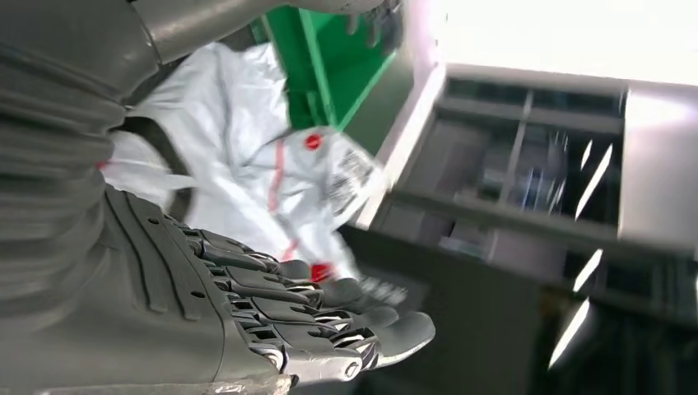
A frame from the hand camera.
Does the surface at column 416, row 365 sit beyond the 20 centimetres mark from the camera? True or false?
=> True.
